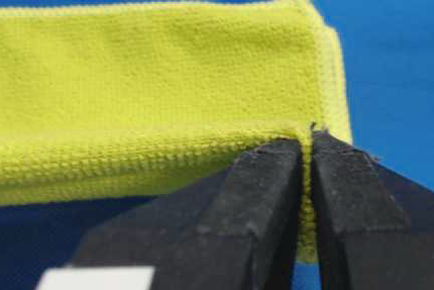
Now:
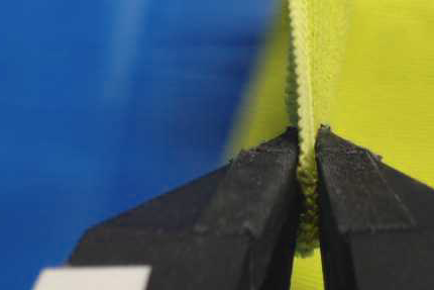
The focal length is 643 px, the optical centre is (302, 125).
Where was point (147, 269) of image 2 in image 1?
on the gripper
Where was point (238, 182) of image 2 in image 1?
on the gripper
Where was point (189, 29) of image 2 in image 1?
out of view
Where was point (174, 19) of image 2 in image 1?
out of view
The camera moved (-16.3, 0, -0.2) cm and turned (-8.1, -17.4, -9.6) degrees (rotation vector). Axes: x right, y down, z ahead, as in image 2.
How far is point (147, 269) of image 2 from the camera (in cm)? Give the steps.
Same point in image 1: it moves with the camera, so can't triangulate
Depth ~ 7.3 cm
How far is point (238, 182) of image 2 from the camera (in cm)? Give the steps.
Same point in image 1: it moves with the camera, so can't triangulate
Depth ~ 10.5 cm
